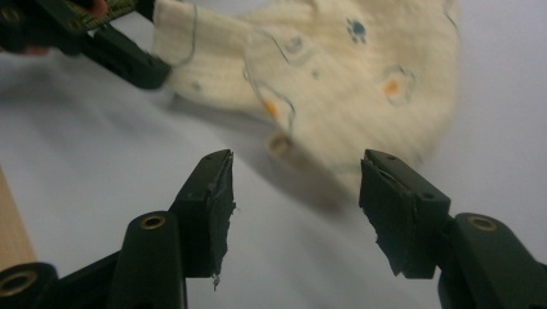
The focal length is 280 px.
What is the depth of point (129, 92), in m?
0.214
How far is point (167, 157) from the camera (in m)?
0.177
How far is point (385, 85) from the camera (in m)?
0.185
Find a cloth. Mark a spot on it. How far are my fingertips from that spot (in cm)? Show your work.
Where the fingertips would meet: at (295, 175), depth ≈ 11.2 cm
Cloth: at (352, 84), depth ≈ 16.9 cm
Ahead = object depth − fingertip depth = 16.9 − 11.2 = 5.7 cm
Right of the fingertips ≈ 4.0 cm
Down from the fingertips ≈ -5.1 cm
Total distance = √(ahead² + right² + down²) = √(5.7² + 4.0² + (-5.1)²) = 8.6 cm
